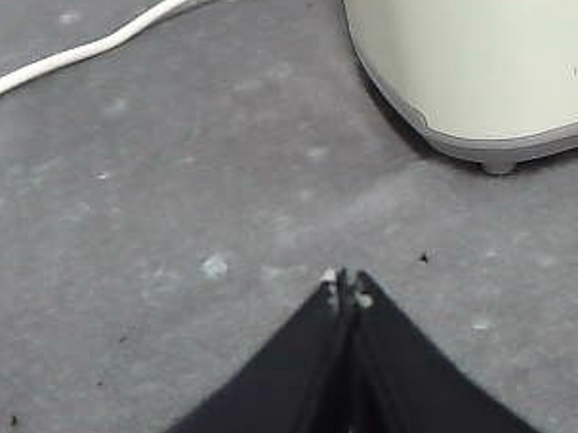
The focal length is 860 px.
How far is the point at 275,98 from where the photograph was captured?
1.393 ft

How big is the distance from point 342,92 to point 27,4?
0.28m

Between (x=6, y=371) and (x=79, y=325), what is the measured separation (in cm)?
2.8

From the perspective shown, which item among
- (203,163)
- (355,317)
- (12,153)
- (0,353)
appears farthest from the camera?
(12,153)

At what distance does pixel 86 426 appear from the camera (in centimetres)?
29.0

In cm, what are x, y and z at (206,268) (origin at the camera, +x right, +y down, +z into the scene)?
(-3.1, 1.9, 33.6)

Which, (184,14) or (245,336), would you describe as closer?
(245,336)

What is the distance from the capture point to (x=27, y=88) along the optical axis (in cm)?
49.4

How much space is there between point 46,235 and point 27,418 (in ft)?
0.32

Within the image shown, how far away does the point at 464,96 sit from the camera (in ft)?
1.01

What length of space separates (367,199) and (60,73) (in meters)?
0.24

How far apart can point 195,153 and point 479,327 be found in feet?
0.57

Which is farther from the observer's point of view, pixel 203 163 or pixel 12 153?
pixel 12 153

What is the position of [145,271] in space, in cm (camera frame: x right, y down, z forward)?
(-5.5, 2.1, 34.3)

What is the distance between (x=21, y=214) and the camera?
394mm

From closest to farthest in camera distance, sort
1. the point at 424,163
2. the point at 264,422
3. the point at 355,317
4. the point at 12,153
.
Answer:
the point at 264,422 → the point at 355,317 → the point at 424,163 → the point at 12,153

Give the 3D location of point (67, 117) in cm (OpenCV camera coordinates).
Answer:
(-11.5, -5.2, 45.7)

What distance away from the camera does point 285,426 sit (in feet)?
0.29

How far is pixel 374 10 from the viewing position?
336 millimetres

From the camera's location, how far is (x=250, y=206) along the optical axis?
35.9 centimetres

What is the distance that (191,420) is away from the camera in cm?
9.1

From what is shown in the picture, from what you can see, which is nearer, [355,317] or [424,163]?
[355,317]

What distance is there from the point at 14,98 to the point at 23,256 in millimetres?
149
